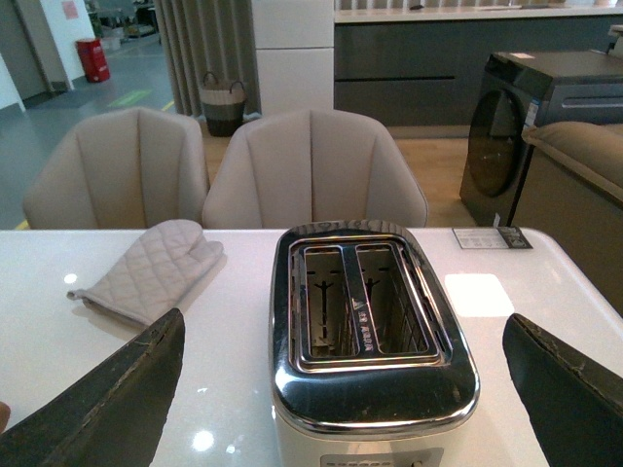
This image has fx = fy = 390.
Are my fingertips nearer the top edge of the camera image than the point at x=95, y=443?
Yes.
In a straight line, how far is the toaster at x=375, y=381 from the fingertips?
I estimate 18.5 cm.
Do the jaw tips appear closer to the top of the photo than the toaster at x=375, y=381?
Yes.
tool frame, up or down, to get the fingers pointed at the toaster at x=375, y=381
You'd move down.
